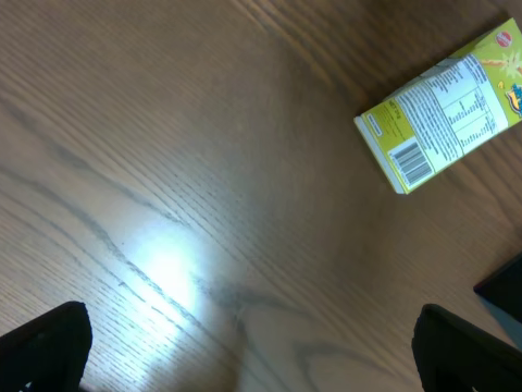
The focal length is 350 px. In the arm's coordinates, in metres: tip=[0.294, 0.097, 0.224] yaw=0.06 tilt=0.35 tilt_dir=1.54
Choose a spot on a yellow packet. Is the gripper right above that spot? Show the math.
Yellow packet: pixel (482, 90)
Going straight down, the gripper lands at: (240, 204)
Error right in the image: about 0.196 m
Error up in the image: about 0.099 m
Image right, in the arm's axes = (cos(yaw), sin(yaw)) = (cos(0.06), sin(0.06)) = (0.998, 0.060)
Image up, in the arm's axes = (-sin(yaw), cos(yaw)) = (-0.060, 0.998)
Move = error right * image right + error up * image up = 0.196 * (0.998, 0.060) + 0.099 * (-0.060, 0.998) = (0.190, 0.111) m
Goal = tip + move = (0.294, 0.097) + (0.190, 0.111) = (0.484, 0.208) m
Length of the move = sqrt(0.190^2 + 0.111^2) = 0.220 m
Lined up (within 0.02 m)? 0.220 >= 0.02, so no
